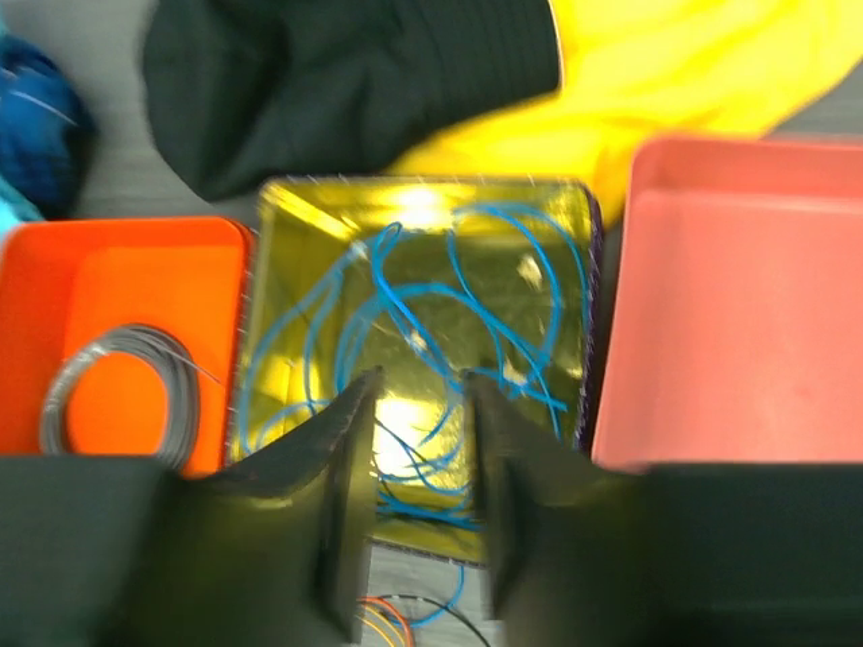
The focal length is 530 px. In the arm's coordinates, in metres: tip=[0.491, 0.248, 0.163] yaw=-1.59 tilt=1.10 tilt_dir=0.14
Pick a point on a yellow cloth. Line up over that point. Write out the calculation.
Yellow cloth: pixel (661, 66)
Going straight down, the gripper lands at: (504, 408)
Gap right in the picture: about 0.084 m
Gap up in the picture: about 0.158 m
Picture right, in the arm's axes = (cos(yaw), sin(yaw)) = (cos(-1.59), sin(-1.59)) = (-0.019, -1.000)
Picture up, in the arm's axes = (-sin(yaw), cos(yaw)) = (1.000, -0.019)
Move = gap right * picture right + gap up * picture up = 0.084 * (-0.019, -1.000) + 0.158 * (1.000, -0.019) = (0.156, -0.087) m
New position = tip + move = (0.491, 0.248) + (0.156, -0.087) = (0.647, 0.161) m
Distance to move = sqrt(0.156^2 + (-0.087)^2) = 0.179 m
Lined up before moving (within 0.02 m)? 0.179 >= 0.02, so no
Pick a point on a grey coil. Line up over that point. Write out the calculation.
Grey coil: pixel (144, 343)
Going straight down, the gripper lands at: (504, 408)
Gap right in the picture: about -0.235 m
Gap up in the picture: about 0.041 m
Picture right, in the arm's axes = (cos(yaw), sin(yaw)) = (cos(-1.59), sin(-1.59)) = (-0.019, -1.000)
Picture up, in the arm's axes = (-sin(yaw), cos(yaw)) = (1.000, -0.019)
Move = gap right * picture right + gap up * picture up = -0.235 * (-0.019, -1.000) + 0.041 * (1.000, -0.019) = (0.045, 0.234) m
New position = tip + move = (0.491, 0.248) + (0.045, 0.234) = (0.536, 0.482) m
Distance to move = sqrt(0.045^2 + 0.234^2) = 0.238 m
Lined up before moving (within 0.02 m)? 0.238 >= 0.02, so no
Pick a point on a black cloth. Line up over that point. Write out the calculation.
Black cloth: pixel (264, 88)
Going straight down, the gripper lands at: (504, 408)
Gap right in the picture: about -0.121 m
Gap up in the picture: about 0.174 m
Picture right, in the arm's axes = (cos(yaw), sin(yaw)) = (cos(-1.59), sin(-1.59)) = (-0.019, -1.000)
Picture up, in the arm's axes = (-sin(yaw), cos(yaw)) = (1.000, -0.019)
Move = gap right * picture right + gap up * picture up = -0.121 * (-0.019, -1.000) + 0.174 * (1.000, -0.019) = (0.176, 0.118) m
New position = tip + move = (0.491, 0.248) + (0.176, 0.118) = (0.667, 0.366) m
Distance to move = sqrt(0.176^2 + 0.118^2) = 0.212 m
Lined up before moving (within 0.02 m)? 0.212 >= 0.02, so no
